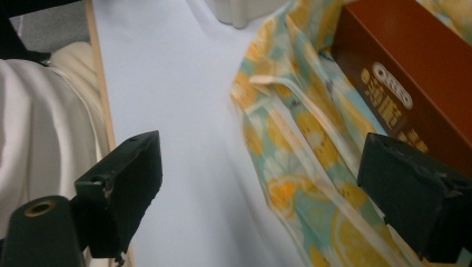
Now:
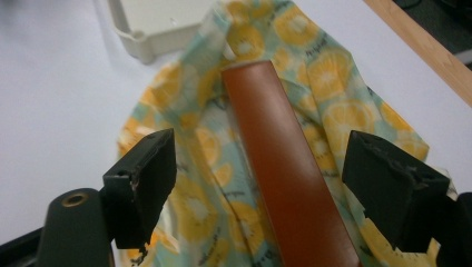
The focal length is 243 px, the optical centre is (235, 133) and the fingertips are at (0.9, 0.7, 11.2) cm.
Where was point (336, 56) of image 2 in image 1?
out of view
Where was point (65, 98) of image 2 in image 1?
[166, 65]
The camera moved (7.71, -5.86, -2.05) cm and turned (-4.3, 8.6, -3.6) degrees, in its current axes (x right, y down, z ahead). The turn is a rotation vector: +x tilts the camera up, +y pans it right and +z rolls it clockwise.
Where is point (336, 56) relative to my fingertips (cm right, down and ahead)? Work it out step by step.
Match in image 1: out of view, so can't triangulate
Depth ≈ 21.8 cm
Right of the camera = (x − centre x) × depth ÷ focal length = (336 − 235) × 21.8 ÷ 243 = 9.1 cm
Down from the camera = (y − centre y) × depth ÷ focal length = (56 − 133) × 21.8 ÷ 243 = -6.9 cm
From the fingertips = (right, down, depth) − fingertips = (9.1, -6.9, 21.8) − (0.9, 0.7, 11.2) = (8.2, -7.6, 10.6) cm
Is that point where the fingertips would close? no
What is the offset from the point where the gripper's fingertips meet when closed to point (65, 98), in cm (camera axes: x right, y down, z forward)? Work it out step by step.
Match in image 1: (166, 65)
Lens distortion: small
Without the rotation = (166, 65) rotated by (4.3, -8.6, 3.6) degrees = (128, 35)
Disparity in x = 128 − 65 = 63 px
Pixels from centre = 128 − 235 = -107 px
Depth = (focal length × move right − pixels from centre × move ahead) ÷ disparity = (243 × 7.71 − (-107) × (-2.05)) ÷ 63 = (1873.53 − 219.35) ÷ 63 = 1654.18 ÷ 63 = 26.3 cm
Right of the camera ≈ -18.7 cm
Down from the camera ≈ -3.8 cm
From the fingertips = (right, down, depth) − fingertips = (-18.7, -3.8, 26.3) − (0.9, 0.7, 11.2) = (-19.6, -4.5, 15.1) cm
Is that point where the fingertips would close? no
